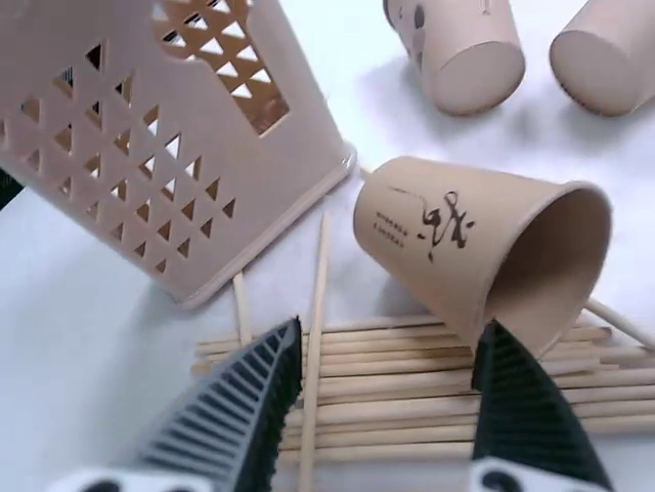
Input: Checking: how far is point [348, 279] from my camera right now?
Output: 9.7 inches
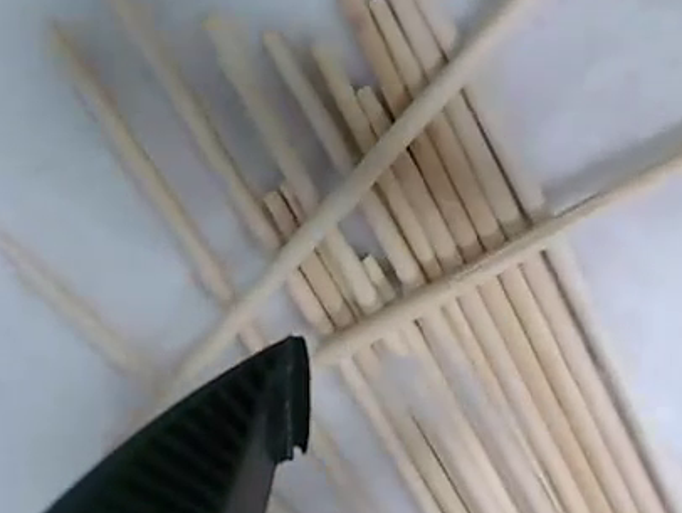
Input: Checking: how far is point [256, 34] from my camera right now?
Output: 7.3 inches
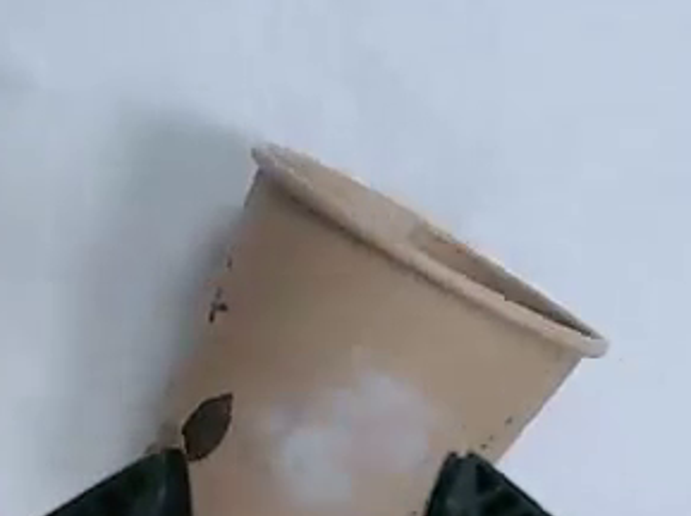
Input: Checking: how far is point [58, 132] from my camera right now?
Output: 9.6 inches
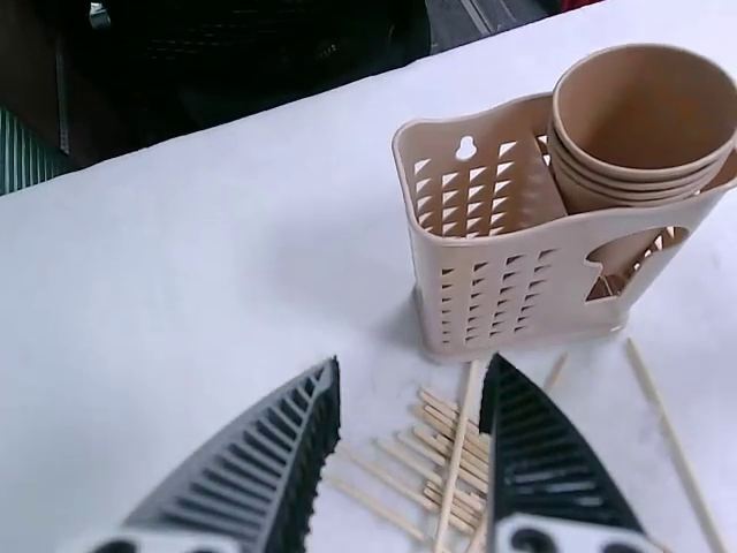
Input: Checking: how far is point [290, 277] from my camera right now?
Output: 16.0 inches
